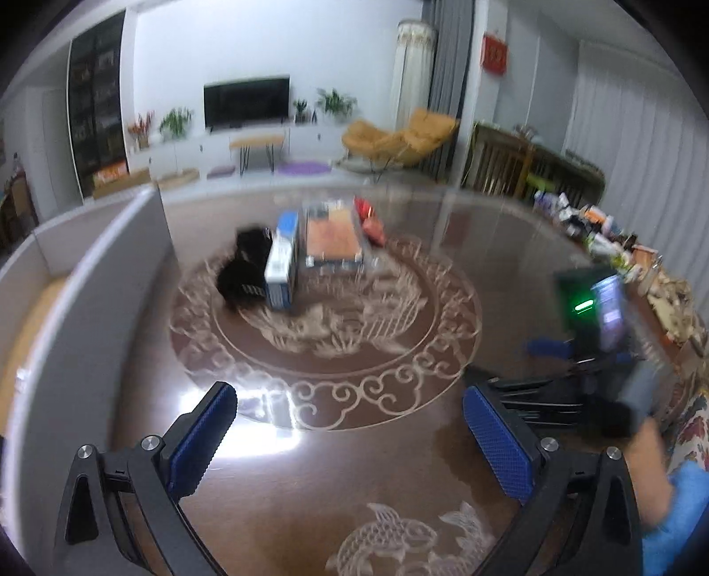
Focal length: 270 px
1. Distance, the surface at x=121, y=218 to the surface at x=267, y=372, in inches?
about 9.4 in
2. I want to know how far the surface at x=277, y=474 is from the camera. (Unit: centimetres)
about 15.8 cm
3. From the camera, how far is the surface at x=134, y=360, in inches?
about 8.1 in
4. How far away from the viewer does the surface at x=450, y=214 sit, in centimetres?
about 50.2 cm
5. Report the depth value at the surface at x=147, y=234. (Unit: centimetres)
about 26.8 cm
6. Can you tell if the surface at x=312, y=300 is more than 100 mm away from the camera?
yes
